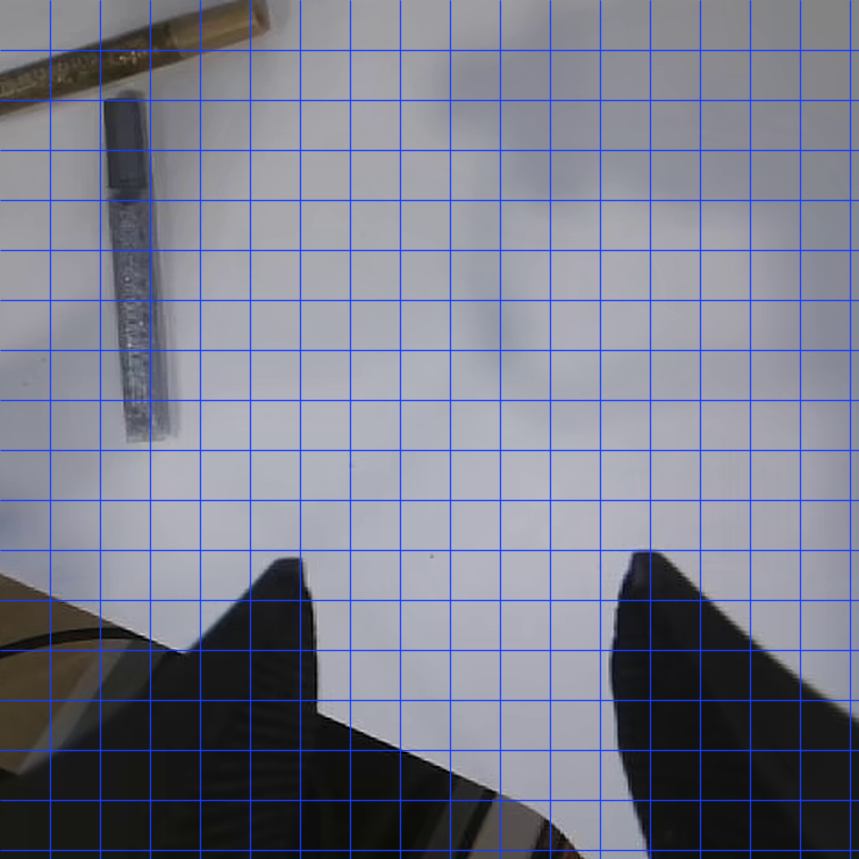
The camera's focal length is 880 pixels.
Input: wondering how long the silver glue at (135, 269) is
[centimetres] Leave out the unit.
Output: 13.2
